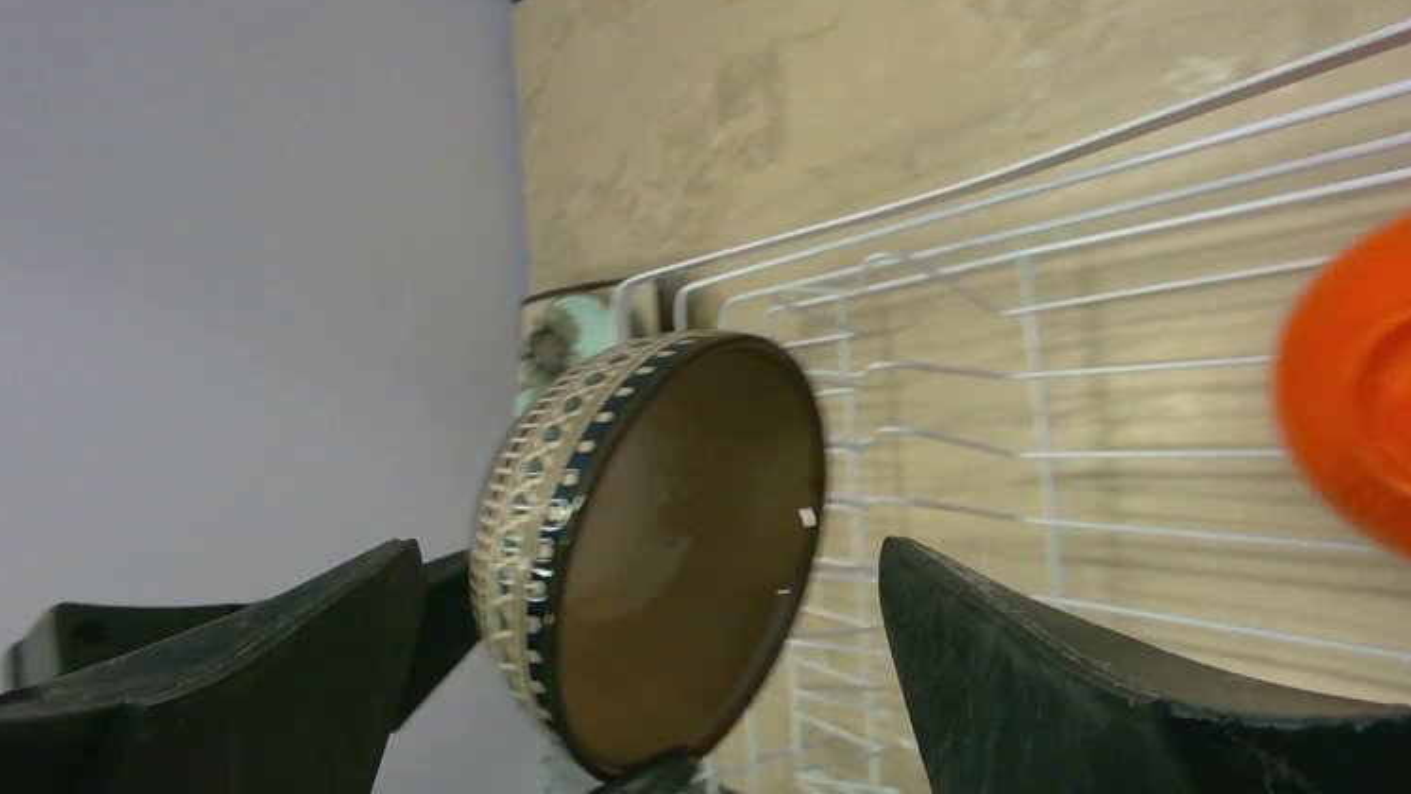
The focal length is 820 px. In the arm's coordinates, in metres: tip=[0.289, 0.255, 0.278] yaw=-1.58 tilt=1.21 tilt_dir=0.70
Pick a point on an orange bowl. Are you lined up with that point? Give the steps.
Orange bowl: at (1372, 379)
Spot straight below the gripper: (1302, 474)
Gap right in the picture ≈ 0.047 m
Gap up in the picture ≈ 0.031 m
Picture right, in the arm's axes = (cos(yaw), sin(yaw)) = (cos(-1.58), sin(-1.58)) = (-0.009, -1.000)
Picture up, in the arm's axes = (-sin(yaw), cos(yaw)) = (1.000, -0.009)
Move = gap right × picture right + gap up × picture up = 0.047 × (-0.009, -1.000) + 0.031 × (1.000, -0.009) = (0.031, -0.047) m
New position = tip + move = (0.289, 0.255) + (0.031, -0.047) = (0.320, 0.208) m
Length of the move = √(0.031² + (-0.047)²) = 0.056 m
Lined up (within 0.02 m)? 0.056 ≥ 0.02, so no
